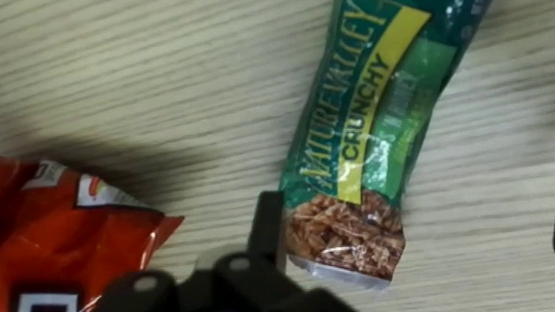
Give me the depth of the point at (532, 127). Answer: ~0.177 m
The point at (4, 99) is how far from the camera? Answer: ~0.226 m
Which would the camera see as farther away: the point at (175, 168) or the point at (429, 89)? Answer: The point at (175, 168)
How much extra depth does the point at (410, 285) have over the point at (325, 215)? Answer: ~0.049 m
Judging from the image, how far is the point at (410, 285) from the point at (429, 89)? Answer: ~0.102 m
